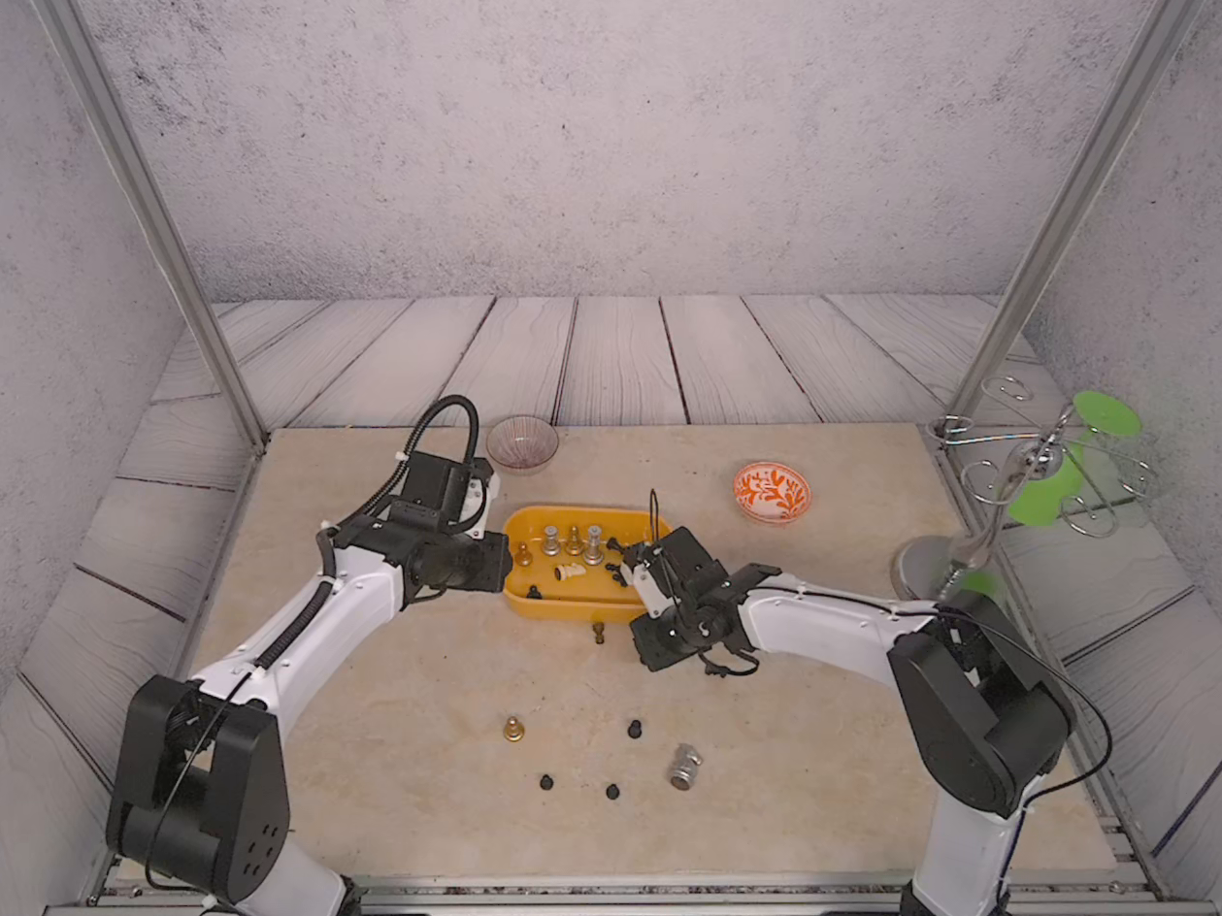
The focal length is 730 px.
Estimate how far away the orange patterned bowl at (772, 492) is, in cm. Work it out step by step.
Opposite edges: (734, 492), (811, 492)
Real size ≈ 11.3 cm
Size in the image = 811 - 734 = 77 px
Distance from the camera = focal length × real size / size in the image = 730 × 11.3 / 77 = 107.1 cm
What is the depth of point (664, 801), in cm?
85.2
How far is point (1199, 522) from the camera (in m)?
0.789
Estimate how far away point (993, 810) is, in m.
0.495
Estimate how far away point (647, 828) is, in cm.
83.2
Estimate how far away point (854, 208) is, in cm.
98.1
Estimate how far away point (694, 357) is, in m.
1.166
